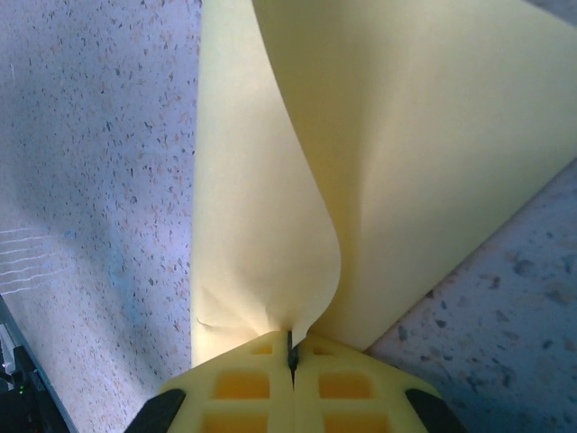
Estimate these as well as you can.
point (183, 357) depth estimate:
14.4 cm
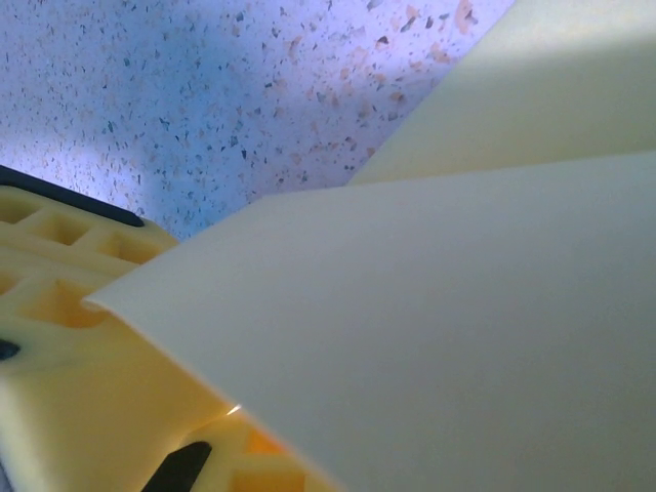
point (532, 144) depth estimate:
6.2 cm
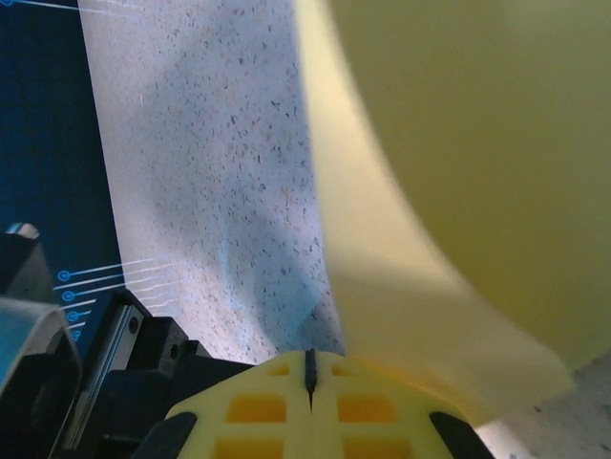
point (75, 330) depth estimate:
63.9 cm
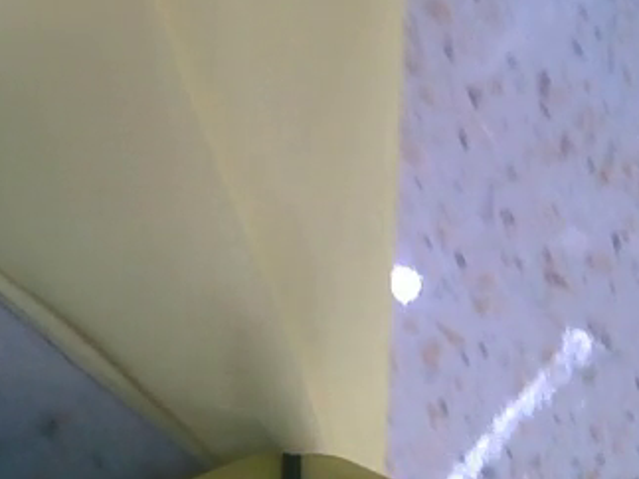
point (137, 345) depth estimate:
8.6 cm
